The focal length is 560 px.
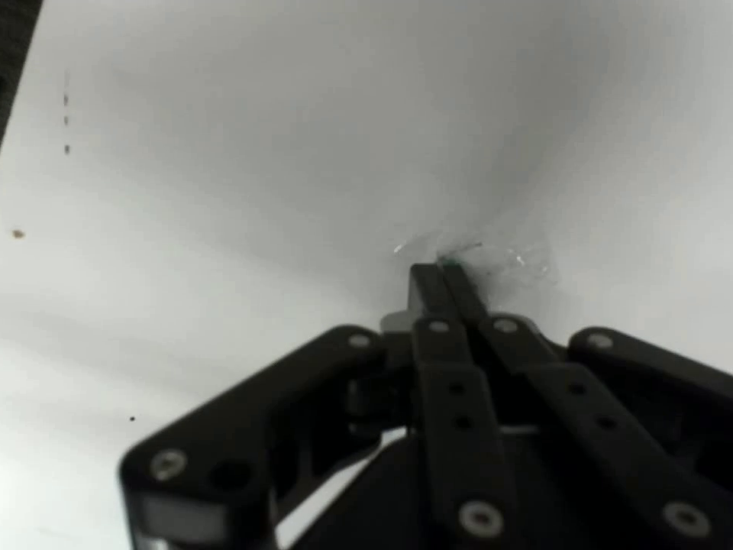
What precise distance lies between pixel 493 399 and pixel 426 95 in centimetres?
9.4

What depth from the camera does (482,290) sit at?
201 mm

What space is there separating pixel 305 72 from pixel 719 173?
0.152 meters

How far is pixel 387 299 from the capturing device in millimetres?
193

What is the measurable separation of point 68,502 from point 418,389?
16.2 centimetres

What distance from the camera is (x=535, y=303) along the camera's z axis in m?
0.210

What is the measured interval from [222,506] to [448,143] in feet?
0.421

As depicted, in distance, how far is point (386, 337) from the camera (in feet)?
0.435

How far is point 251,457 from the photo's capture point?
87mm

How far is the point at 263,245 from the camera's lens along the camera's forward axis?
0.570 ft

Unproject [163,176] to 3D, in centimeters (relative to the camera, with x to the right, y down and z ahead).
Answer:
(-5.8, -2.8, 15.8)

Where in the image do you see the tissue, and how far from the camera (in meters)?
(523, 264), 0.201 meters

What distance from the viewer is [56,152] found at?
14.8 cm

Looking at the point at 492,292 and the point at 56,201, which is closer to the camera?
the point at 56,201

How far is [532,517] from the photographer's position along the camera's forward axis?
3.08 inches

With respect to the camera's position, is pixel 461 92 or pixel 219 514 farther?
pixel 461 92

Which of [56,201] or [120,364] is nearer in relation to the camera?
[56,201]

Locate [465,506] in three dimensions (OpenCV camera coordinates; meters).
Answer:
(0.012, 0.028, 0.070)
